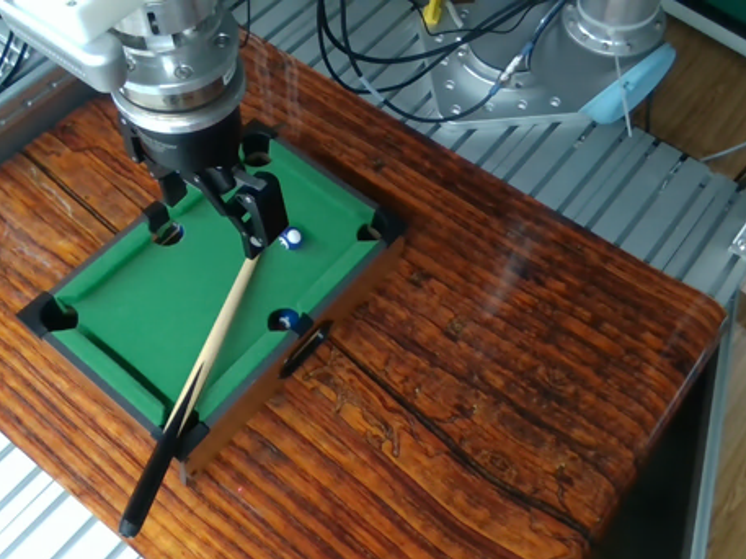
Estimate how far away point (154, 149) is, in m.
0.522
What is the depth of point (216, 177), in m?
0.555
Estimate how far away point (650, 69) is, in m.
0.844
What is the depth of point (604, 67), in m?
0.847
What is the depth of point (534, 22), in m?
0.902
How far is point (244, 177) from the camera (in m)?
0.548
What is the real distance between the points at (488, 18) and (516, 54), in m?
0.057
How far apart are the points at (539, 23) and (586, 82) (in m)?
0.094
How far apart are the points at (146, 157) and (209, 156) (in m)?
0.121
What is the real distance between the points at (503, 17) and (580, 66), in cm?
12.6
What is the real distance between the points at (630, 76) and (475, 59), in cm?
23.1
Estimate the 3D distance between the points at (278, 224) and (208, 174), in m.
0.066
